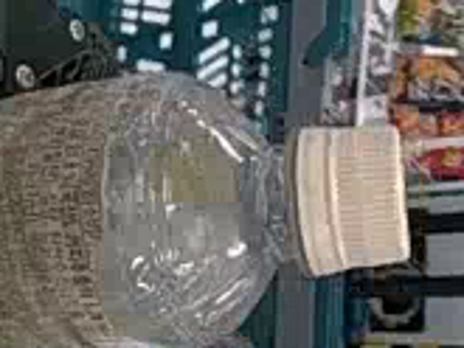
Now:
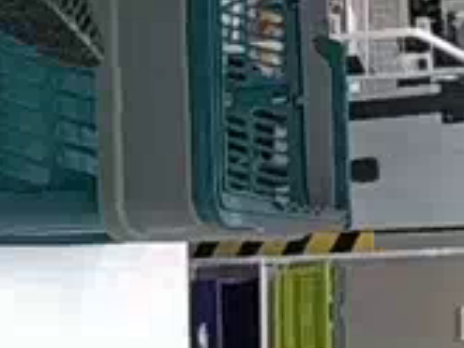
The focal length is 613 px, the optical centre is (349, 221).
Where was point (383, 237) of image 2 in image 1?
out of view
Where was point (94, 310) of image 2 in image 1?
out of view
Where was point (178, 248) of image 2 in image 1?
out of view
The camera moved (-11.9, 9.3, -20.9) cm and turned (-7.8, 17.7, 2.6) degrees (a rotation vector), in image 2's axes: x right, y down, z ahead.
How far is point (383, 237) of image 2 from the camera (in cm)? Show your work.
In image 1: out of view, so can't triangulate
Depth ≈ 235.3 cm
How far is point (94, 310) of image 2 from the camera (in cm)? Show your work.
In image 1: out of view, so can't triangulate
Depth ≈ 61.0 cm
